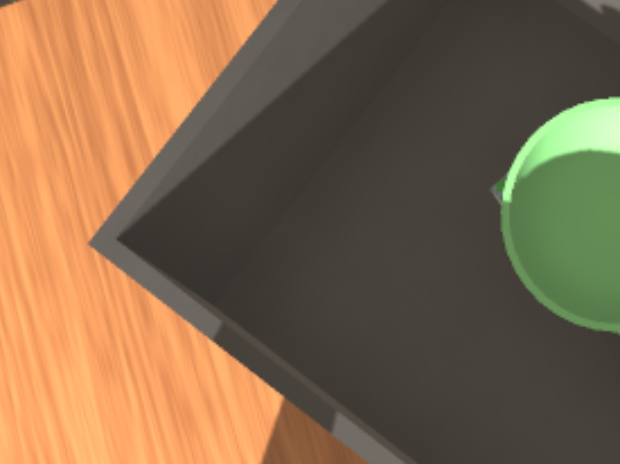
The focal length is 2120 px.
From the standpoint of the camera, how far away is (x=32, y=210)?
911 millimetres

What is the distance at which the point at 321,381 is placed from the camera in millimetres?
857

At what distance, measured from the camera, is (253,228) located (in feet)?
2.826

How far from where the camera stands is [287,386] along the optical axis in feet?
2.418

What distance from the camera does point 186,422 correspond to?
0.871 meters

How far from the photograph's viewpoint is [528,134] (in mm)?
859

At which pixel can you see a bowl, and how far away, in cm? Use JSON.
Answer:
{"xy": [618, 215], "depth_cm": 79.3}

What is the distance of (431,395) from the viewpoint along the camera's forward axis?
84.4cm
